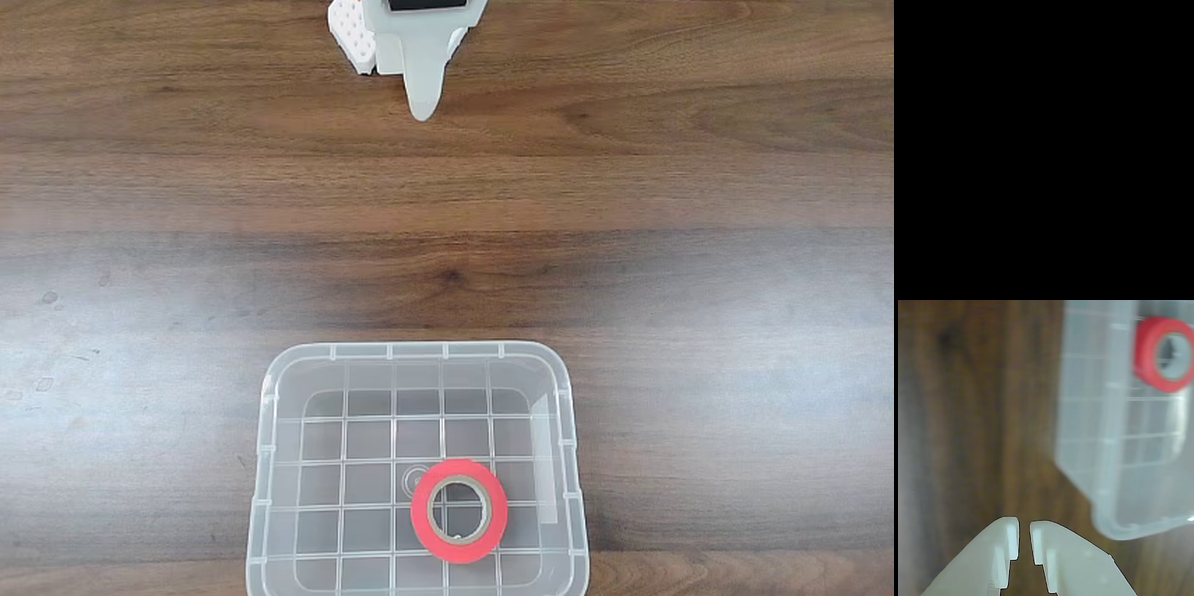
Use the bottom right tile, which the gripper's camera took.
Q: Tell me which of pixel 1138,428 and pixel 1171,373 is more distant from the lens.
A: pixel 1138,428
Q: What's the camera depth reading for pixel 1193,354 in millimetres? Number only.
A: 223
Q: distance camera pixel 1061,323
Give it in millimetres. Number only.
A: 218
